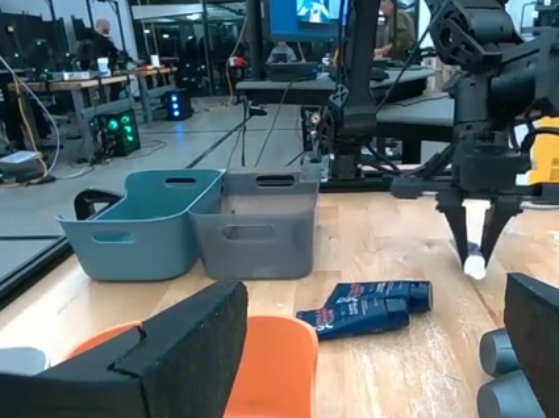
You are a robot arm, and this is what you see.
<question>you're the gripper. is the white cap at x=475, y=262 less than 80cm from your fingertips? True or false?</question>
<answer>true</answer>
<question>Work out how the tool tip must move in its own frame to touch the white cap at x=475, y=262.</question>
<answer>right: 13.9cm, then down: 14.7cm, then forward: 31.0cm</answer>
